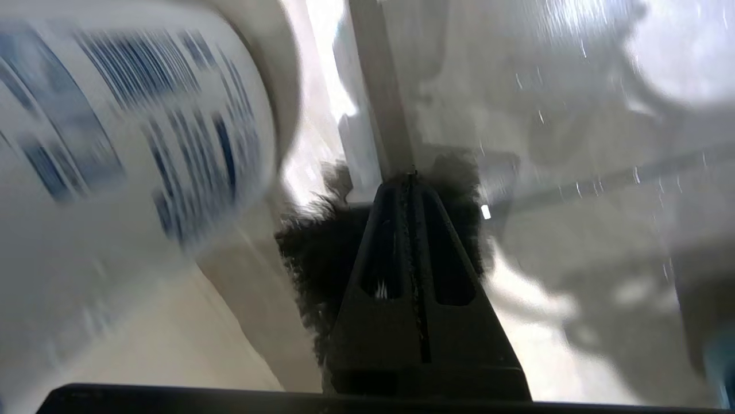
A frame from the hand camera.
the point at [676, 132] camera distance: 14 cm
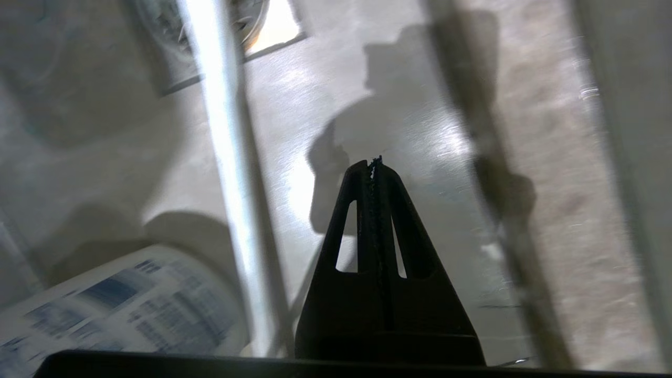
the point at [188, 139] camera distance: 22 cm
